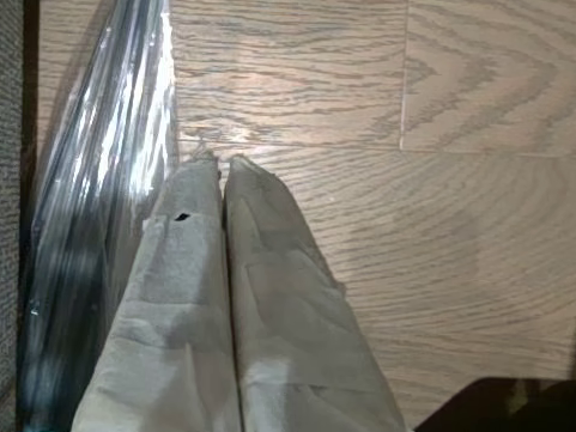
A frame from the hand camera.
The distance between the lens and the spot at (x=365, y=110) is 0.579 m.
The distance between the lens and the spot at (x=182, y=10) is 0.555 m.
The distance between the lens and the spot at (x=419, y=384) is 0.598 m.
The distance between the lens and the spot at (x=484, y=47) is 0.589 m.
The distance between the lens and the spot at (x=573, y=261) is 0.607 m.
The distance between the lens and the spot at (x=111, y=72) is 0.519 m.
